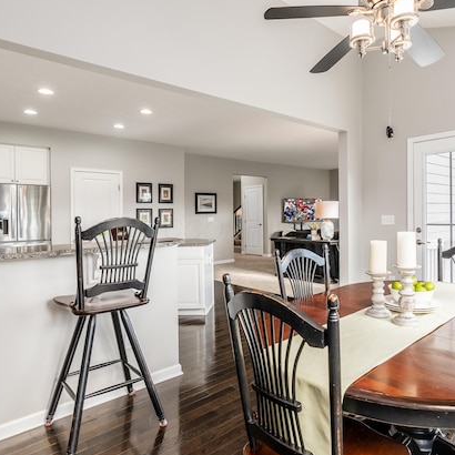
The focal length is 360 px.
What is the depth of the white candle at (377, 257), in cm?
168.7
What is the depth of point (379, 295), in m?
1.673
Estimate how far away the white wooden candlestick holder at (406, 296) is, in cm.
153.5
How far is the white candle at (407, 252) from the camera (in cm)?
161.7
